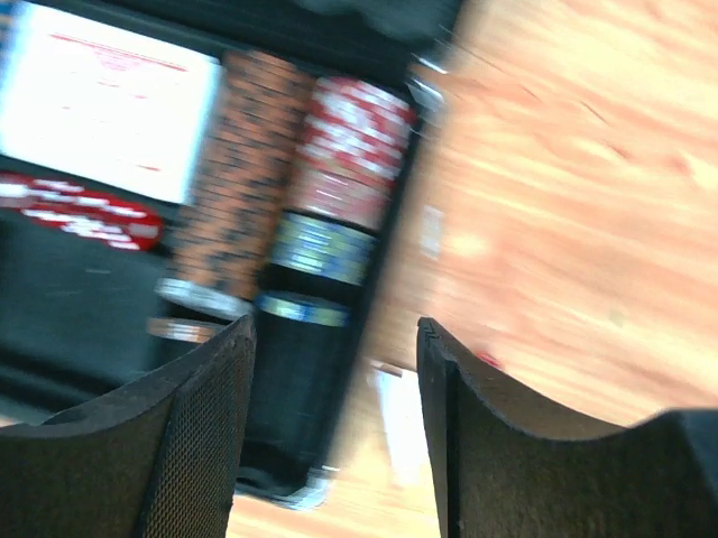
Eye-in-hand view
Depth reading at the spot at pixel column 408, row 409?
From the viewpoint of this photo, the spot at pixel column 408, row 409 is 9.9 inches away.
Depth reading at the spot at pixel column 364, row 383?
From the viewpoint of this photo, the spot at pixel column 364, row 383 is 10.0 inches away.
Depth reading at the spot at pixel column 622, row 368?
From the viewpoint of this photo, the spot at pixel column 622, row 368 is 10.0 inches away.
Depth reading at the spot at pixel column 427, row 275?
From the viewpoint of this photo, the spot at pixel column 427, row 275 is 10.0 inches away.
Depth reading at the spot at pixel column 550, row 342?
From the viewpoint of this photo, the spot at pixel column 550, row 342 is 10.0 inches away.
